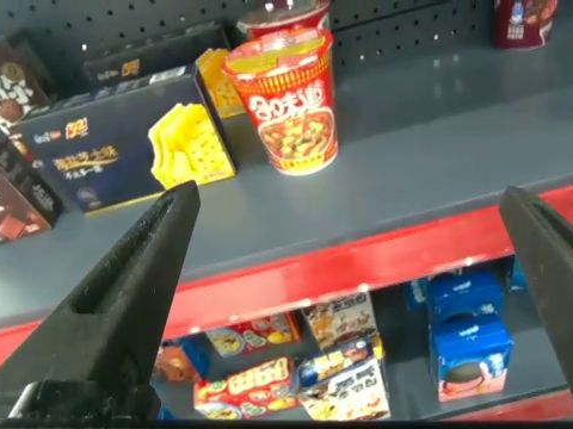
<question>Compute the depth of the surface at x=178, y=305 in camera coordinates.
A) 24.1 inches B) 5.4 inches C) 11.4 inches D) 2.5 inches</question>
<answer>C) 11.4 inches</answer>
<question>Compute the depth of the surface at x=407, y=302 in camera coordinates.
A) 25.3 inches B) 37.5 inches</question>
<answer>A) 25.3 inches</answer>
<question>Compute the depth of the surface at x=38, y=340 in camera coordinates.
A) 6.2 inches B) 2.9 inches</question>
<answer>B) 2.9 inches</answer>
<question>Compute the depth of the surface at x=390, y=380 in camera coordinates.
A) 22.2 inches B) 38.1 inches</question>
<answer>A) 22.2 inches</answer>
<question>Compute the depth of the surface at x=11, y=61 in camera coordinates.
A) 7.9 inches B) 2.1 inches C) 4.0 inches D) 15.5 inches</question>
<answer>D) 15.5 inches</answer>
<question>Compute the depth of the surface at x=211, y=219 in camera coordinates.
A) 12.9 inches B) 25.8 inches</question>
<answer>A) 12.9 inches</answer>
